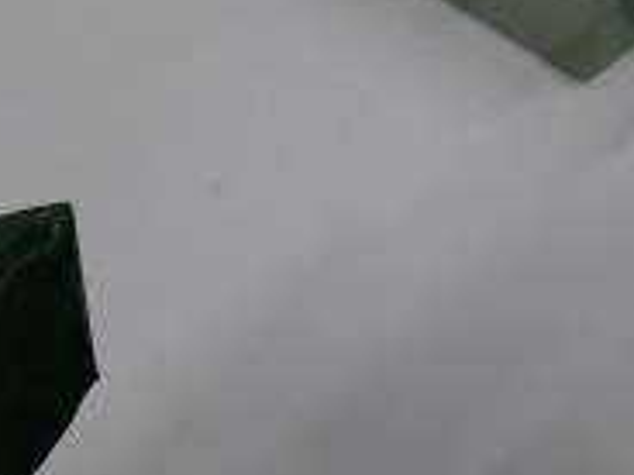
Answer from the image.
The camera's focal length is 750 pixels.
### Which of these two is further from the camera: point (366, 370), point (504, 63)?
point (504, 63)

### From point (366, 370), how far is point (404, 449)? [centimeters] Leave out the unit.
1.9

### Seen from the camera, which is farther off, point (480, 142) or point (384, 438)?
point (480, 142)

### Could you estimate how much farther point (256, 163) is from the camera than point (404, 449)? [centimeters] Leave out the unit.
5.2

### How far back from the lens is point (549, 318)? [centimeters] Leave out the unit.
15.6

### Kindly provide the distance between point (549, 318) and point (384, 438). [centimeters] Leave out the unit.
4.3

